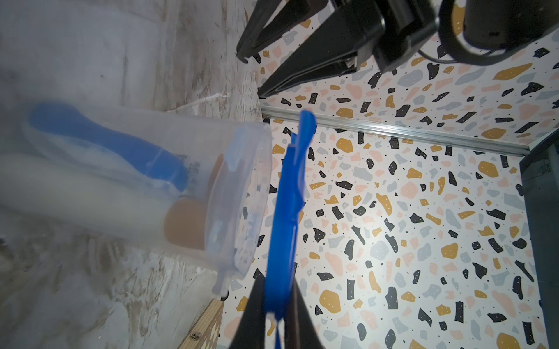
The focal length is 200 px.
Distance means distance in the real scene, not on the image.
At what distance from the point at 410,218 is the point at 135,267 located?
0.761 meters

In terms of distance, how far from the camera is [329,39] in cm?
10.4

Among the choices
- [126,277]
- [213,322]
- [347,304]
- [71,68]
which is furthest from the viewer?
[347,304]

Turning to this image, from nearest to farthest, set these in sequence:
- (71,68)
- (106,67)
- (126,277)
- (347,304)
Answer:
(71,68), (106,67), (126,277), (347,304)

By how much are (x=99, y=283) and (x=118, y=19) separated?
0.211 m

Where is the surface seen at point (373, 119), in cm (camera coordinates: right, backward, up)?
(36.6, -73.4, 18.8)

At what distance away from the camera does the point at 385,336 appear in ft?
1.857

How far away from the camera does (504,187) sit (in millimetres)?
687

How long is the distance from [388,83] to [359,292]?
0.603 metres

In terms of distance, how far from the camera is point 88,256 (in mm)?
161

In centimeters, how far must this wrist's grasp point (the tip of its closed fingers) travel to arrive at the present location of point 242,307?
61.2

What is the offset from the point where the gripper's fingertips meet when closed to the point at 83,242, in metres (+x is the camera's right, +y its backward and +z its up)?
(-0.154, -0.061, -0.001)

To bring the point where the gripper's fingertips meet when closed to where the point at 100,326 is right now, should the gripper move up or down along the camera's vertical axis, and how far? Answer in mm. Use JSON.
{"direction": "down", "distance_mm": 84}

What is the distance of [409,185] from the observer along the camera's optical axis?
2.289 ft

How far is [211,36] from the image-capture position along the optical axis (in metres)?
0.293

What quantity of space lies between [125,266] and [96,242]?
4.9 cm

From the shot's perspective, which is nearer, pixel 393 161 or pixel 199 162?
pixel 199 162

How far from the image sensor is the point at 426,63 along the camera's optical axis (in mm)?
521

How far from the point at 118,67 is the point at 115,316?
0.223m

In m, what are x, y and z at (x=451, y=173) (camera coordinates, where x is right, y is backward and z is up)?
(0.635, -0.706, -0.002)

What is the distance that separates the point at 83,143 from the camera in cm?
9.3

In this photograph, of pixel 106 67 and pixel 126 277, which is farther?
pixel 126 277

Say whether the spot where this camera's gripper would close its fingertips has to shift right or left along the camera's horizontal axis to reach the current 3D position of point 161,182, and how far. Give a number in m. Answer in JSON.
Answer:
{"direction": "left", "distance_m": 0.050}

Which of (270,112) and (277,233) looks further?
(270,112)

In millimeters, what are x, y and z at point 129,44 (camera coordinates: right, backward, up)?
(-125, -167, 103)

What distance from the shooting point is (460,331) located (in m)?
0.565

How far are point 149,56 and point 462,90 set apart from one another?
777 millimetres
